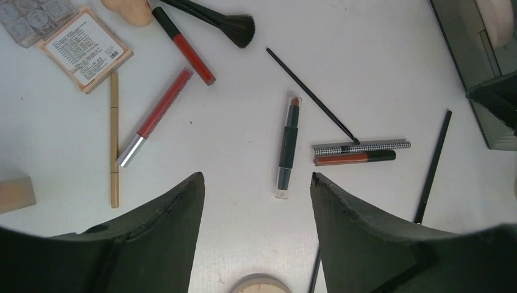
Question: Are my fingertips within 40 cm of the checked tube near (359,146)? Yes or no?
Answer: Yes.

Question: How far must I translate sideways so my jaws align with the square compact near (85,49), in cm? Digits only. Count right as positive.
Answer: -18.9

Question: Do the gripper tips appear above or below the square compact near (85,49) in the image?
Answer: Below.

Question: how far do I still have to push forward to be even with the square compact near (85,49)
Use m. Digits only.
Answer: 0.183

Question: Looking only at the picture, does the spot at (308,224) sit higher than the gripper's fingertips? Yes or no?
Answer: No.

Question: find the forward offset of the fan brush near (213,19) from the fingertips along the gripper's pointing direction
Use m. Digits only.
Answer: 0.224

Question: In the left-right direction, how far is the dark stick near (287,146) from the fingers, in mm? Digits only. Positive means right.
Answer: 34

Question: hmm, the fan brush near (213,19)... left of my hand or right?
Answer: left

